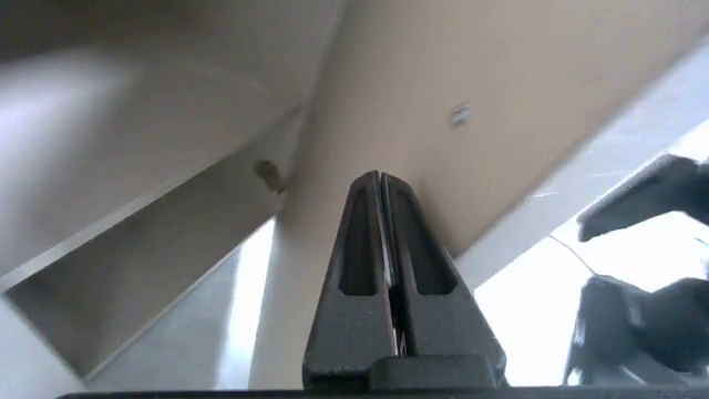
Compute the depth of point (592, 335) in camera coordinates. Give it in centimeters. 37.2 centimeters
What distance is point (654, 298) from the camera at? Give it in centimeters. 36.6 centimeters
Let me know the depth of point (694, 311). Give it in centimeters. 33.3 centimeters
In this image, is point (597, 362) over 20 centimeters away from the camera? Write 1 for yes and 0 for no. 1
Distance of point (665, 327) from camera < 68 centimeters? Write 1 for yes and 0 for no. 1
